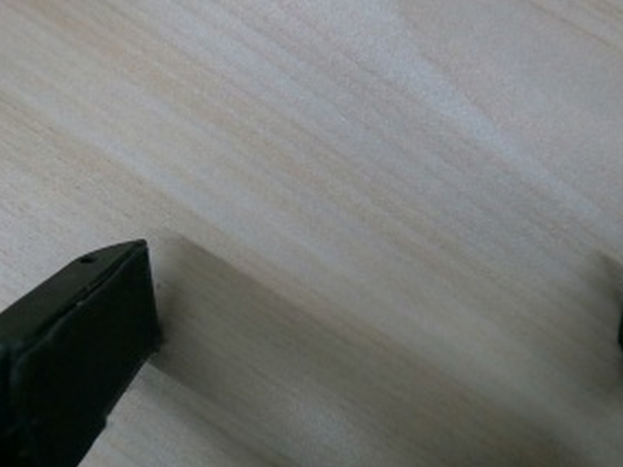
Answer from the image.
**How far is pixel column 341, row 334 away from pixel column 621, row 321? Report lengths in inches. Answer in JSON.**
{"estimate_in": 2.2}

**Distance between pixel column 349, row 312 and pixel column 488, row 47 please
Report lengths in inches. Answer in JSON.**
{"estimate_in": 2.4}

**How far from the camera would you say pixel column 621, row 321 is? Report lengths in inches. Answer in JSON.**
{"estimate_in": 3.5}

**Find the depth of pixel column 279, row 417. Report lengths in inches. Answer in JSON.**
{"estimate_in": 3.8}

